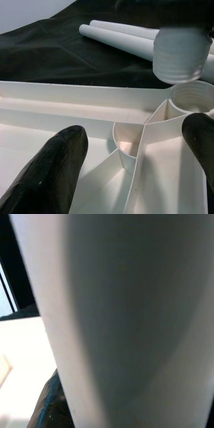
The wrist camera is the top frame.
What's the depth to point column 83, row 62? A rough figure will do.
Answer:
29 centimeters.
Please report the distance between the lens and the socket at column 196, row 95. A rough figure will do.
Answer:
17 centimeters.
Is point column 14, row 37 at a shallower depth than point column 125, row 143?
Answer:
No.
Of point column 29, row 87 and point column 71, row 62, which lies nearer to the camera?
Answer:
Point column 29, row 87.
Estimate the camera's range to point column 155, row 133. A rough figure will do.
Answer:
16 centimeters.
